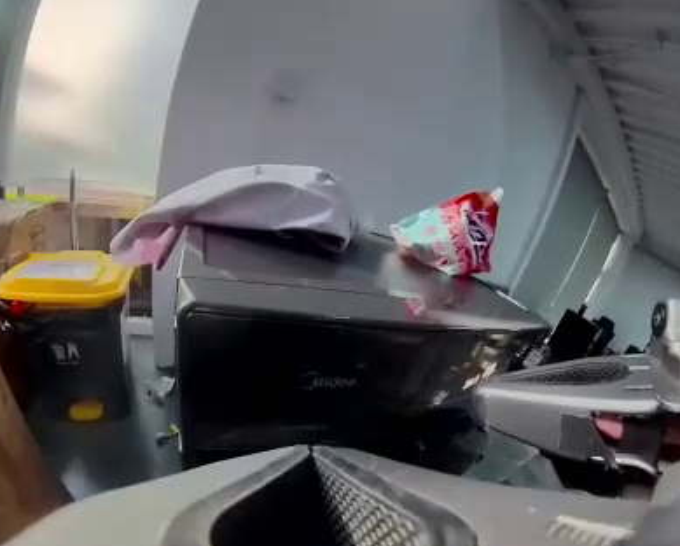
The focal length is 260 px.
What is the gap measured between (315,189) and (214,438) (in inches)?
11.17

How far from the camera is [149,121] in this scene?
0.94m

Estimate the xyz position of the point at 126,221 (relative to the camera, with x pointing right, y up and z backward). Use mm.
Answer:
(-1062, 303, -1095)

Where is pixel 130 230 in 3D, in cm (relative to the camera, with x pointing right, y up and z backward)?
(-24.9, 6.1, -26.3)

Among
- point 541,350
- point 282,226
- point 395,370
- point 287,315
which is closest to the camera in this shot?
point 287,315

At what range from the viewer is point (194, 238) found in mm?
236

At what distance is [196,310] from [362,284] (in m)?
0.16

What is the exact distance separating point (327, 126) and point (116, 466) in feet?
4.68

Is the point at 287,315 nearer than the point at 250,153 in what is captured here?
Yes

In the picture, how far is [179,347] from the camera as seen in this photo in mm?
134

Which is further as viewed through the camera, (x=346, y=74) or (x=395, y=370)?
(x=346, y=74)

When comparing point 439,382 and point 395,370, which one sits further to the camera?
point 439,382

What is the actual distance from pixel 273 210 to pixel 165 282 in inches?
33.89

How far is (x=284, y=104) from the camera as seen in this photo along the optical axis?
0.88 m

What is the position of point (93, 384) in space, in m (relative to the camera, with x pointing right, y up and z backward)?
(-0.792, -0.333, -0.583)

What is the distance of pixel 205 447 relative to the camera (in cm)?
15.6

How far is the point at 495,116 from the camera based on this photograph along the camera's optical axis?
51.40 inches

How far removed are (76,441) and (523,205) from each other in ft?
8.85

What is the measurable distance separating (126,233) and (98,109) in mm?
1167

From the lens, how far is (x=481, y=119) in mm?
1272

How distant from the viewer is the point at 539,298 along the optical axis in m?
2.74

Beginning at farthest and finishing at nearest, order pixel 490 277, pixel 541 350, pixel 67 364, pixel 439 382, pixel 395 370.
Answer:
pixel 490 277 > pixel 67 364 > pixel 541 350 > pixel 439 382 > pixel 395 370

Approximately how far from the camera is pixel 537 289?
8.618 ft
